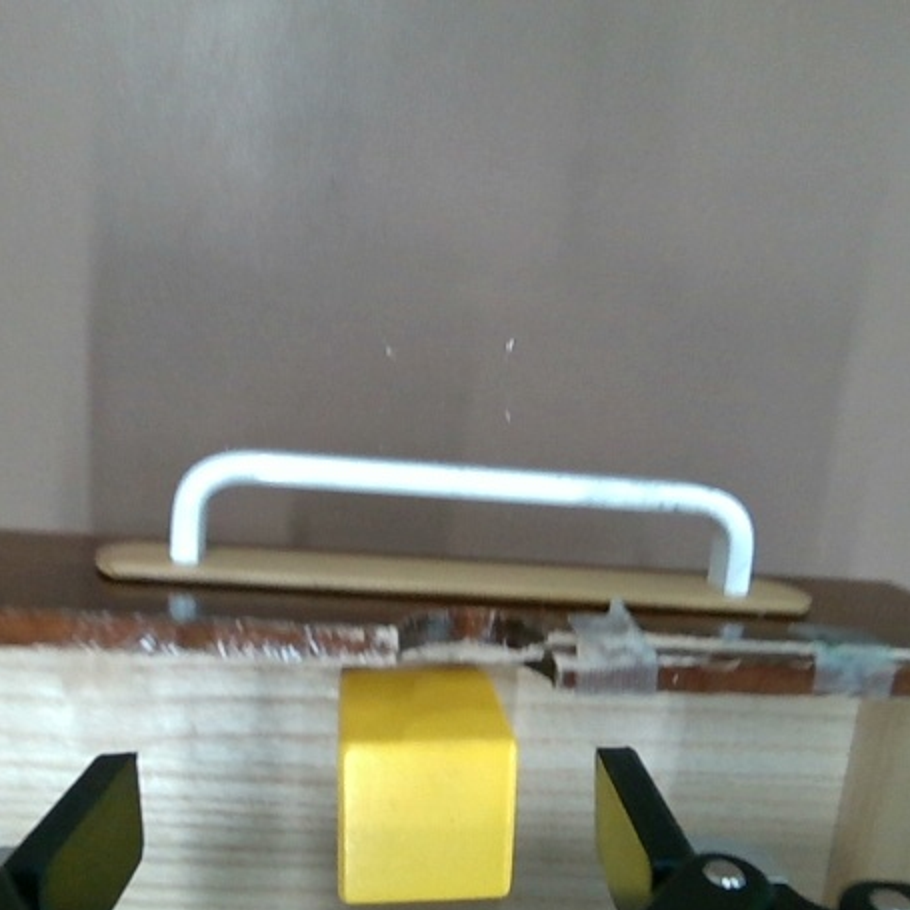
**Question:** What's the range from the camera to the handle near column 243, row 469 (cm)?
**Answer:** about 20.7 cm

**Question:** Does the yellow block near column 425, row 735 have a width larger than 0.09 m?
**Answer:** no

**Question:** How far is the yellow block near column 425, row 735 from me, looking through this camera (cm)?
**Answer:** about 21.1 cm

